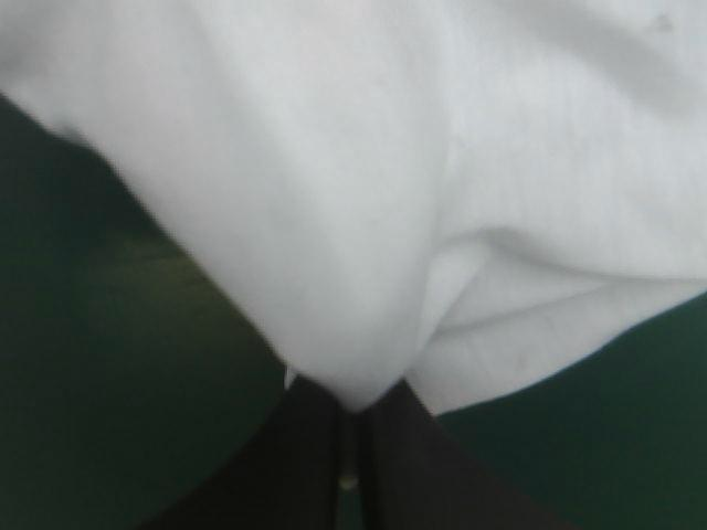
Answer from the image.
Pixel (44, 425) or pixel (50, 182), which one's closer?

pixel (50, 182)

pixel (87, 182) or pixel (238, 416) nearer to camera

pixel (87, 182)

What depth would a depth sensor at the camera report for pixel (362, 377)? I need it in cm.

10.0

From the camera, how far is pixel (338, 427)? I need it in cm.

9.4

